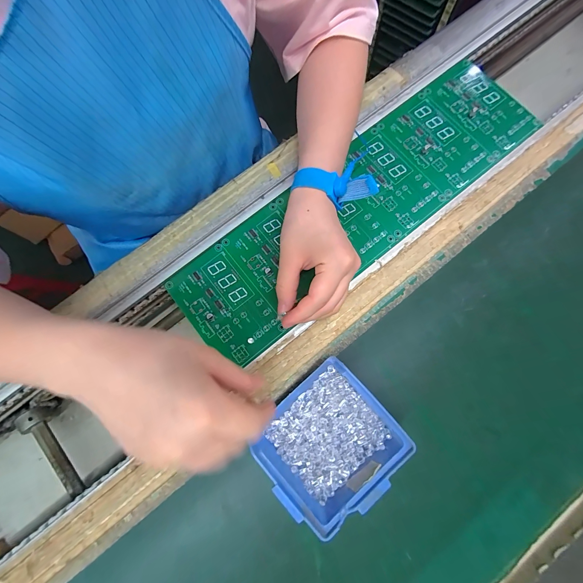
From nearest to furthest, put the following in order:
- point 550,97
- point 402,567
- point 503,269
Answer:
point 402,567
point 503,269
point 550,97

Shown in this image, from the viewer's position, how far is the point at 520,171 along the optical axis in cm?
31.6

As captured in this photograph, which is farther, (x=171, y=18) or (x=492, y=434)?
(x=492, y=434)

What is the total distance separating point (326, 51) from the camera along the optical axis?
26.9cm

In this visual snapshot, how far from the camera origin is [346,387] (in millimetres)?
253

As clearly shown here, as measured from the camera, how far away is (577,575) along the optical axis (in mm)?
212

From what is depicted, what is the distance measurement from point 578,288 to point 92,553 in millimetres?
536

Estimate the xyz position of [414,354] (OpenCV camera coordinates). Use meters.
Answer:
(0.123, 0.063, 0.278)

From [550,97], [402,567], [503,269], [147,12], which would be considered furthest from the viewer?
[550,97]

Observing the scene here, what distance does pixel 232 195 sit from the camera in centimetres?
31.2

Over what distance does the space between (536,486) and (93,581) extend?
0.40 metres

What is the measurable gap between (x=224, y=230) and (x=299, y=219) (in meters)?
0.10

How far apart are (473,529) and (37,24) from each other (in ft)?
1.53

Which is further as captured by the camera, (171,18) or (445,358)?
(445,358)

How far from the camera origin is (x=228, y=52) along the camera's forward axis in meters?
0.22

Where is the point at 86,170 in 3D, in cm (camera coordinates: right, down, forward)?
(-15.4, -9.1, 20.9)

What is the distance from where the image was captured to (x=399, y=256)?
0.970 feet

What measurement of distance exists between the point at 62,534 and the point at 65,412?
0.18 metres

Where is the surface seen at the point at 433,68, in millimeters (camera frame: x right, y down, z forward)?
(176, -278, 345)

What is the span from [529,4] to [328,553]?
699mm

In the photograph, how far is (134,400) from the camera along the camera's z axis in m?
0.16

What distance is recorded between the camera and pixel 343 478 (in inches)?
9.49

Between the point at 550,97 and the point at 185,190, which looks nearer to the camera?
the point at 185,190
